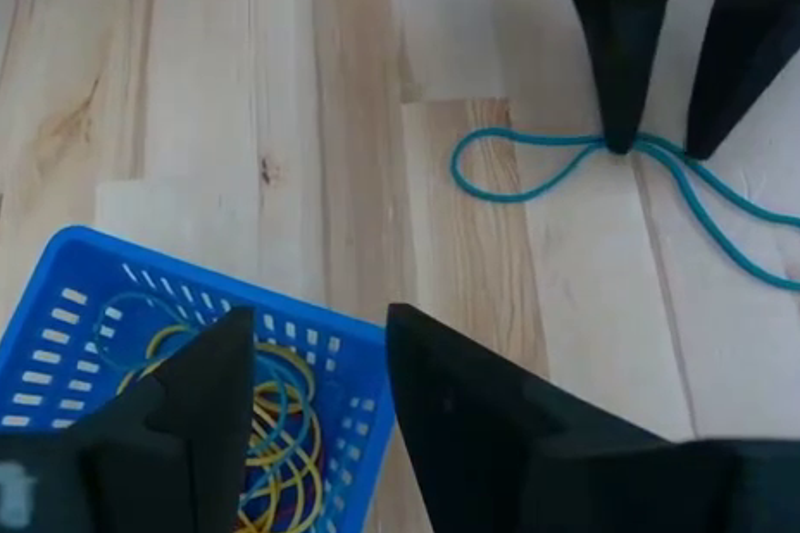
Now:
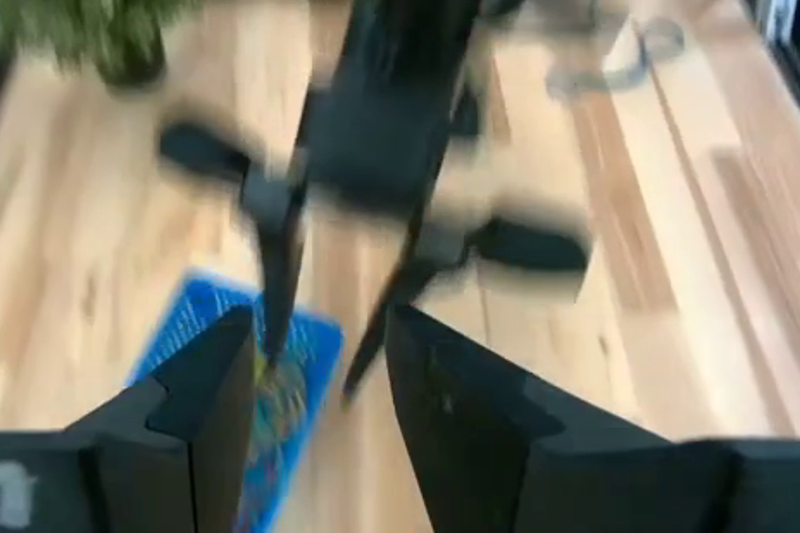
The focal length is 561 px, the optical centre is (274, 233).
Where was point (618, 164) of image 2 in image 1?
out of view
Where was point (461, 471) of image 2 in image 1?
on the gripper
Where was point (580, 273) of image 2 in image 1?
out of view
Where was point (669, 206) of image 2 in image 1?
out of view
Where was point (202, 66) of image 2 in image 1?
out of view
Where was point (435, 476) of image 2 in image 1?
on the gripper
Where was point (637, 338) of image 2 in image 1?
out of view
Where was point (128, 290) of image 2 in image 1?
out of view
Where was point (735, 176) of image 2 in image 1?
out of view
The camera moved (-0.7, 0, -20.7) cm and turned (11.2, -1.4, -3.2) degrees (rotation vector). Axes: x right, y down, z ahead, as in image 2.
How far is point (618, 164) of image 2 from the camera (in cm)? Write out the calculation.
Match in image 1: out of view, so can't triangulate
Depth ≈ 45.1 cm
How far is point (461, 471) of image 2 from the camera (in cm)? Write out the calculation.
Match in image 1: it moves with the camera, so can't triangulate
Depth ≈ 7.5 cm
